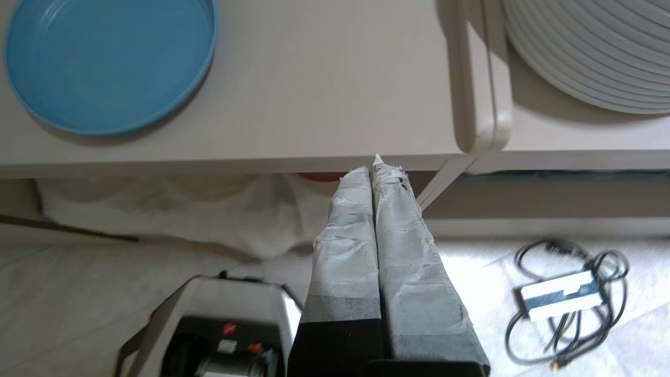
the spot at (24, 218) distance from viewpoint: 0.768m
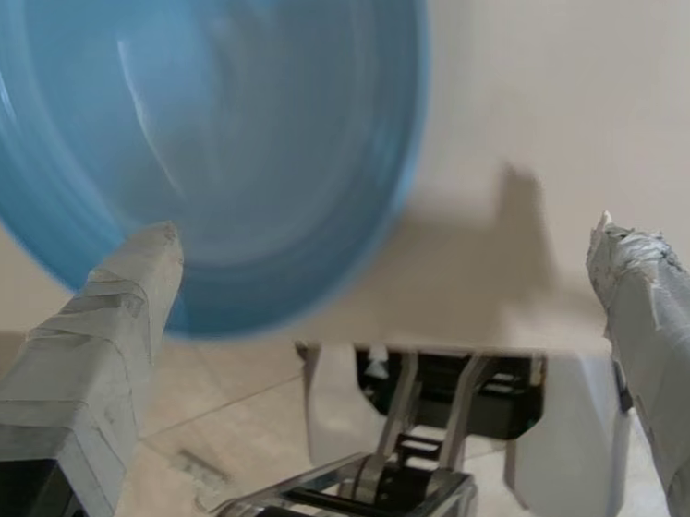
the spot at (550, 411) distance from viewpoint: 0.936m
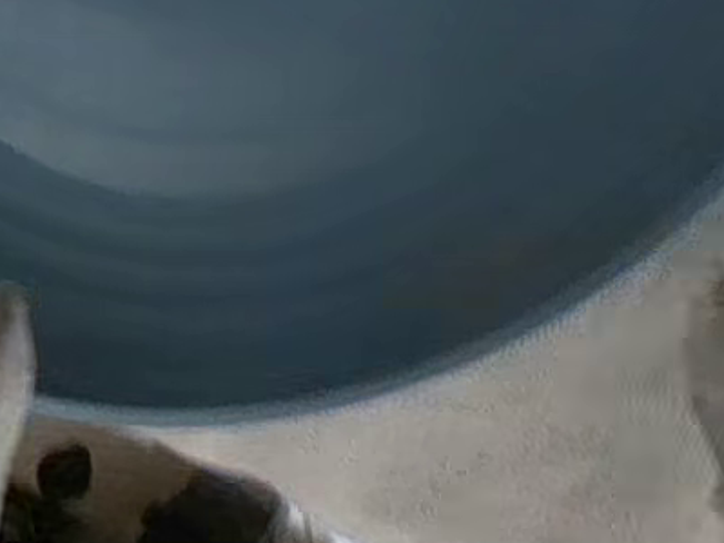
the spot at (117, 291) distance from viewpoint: 0.155m
